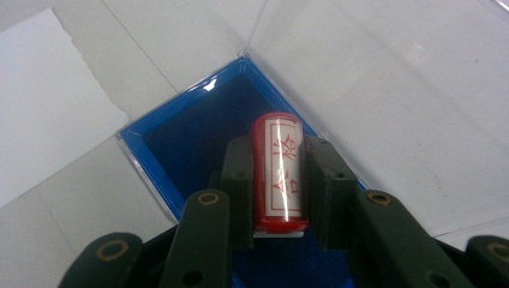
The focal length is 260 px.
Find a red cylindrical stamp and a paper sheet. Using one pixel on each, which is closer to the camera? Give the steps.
Red cylindrical stamp: pixel (280, 207), depth ~ 8.3 cm
Paper sheet: pixel (60, 117), depth ~ 15.1 cm
Comparison: 8.3 < 15.1
Closer to the camera: red cylindrical stamp
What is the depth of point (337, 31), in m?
0.19
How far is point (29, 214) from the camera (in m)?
0.13
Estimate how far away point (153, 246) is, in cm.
6.4
